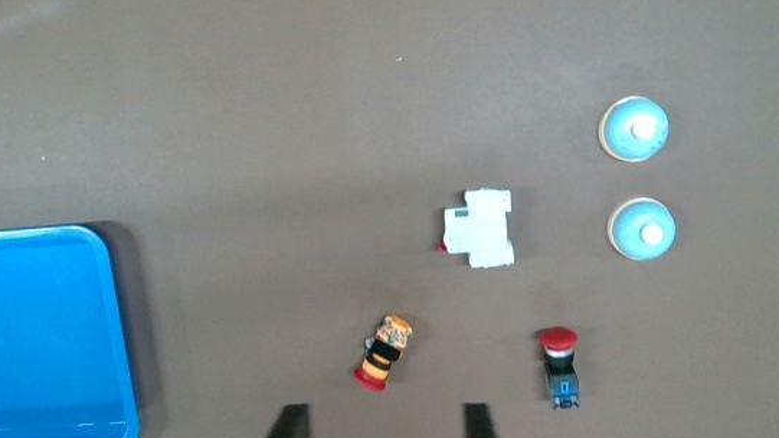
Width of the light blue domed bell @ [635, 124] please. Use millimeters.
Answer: 63 millimeters
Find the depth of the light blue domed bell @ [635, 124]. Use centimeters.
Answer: 52.7 centimeters
